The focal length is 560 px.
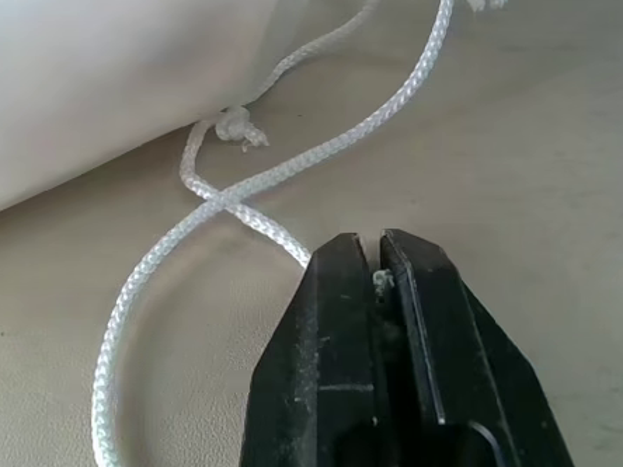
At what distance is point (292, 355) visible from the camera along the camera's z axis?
0.223ft

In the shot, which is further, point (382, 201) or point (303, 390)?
point (382, 201)

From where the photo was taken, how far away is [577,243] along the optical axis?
0.336 feet

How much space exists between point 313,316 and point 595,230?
6.3cm

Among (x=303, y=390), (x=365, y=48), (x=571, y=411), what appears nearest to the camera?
(x=303, y=390)

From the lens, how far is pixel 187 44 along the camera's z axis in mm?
100

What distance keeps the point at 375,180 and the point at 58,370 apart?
71 mm

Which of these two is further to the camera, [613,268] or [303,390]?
[613,268]

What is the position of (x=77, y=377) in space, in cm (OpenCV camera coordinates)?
(-4.3, 2.6, 10.1)

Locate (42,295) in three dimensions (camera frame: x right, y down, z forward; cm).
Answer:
(-5.4, 1.2, 11.2)

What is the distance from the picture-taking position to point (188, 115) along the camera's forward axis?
0.12m

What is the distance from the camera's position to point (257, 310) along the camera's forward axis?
0.10 meters

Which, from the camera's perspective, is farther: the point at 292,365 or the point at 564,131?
the point at 564,131

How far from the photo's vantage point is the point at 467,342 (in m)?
0.07

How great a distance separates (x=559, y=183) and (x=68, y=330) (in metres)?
0.10

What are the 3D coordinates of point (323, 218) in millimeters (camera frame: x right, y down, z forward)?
(2, -3, 112)

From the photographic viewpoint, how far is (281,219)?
0.366 ft

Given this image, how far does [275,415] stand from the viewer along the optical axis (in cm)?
6.2

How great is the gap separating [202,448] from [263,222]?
0.04m

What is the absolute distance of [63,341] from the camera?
106 mm

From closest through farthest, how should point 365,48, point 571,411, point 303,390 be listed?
point 303,390 → point 571,411 → point 365,48
